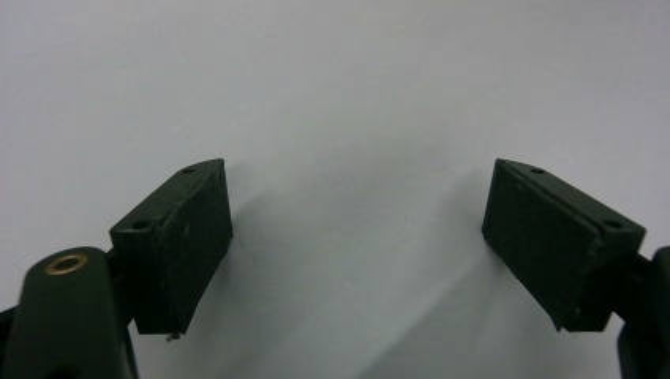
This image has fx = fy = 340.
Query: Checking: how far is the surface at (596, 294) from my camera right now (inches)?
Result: 2.8
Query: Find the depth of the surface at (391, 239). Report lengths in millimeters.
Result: 133
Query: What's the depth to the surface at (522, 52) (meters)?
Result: 0.153
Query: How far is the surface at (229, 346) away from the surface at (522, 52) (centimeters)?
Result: 17.2
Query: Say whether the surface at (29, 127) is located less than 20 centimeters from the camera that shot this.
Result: yes
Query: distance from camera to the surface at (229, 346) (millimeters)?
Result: 123
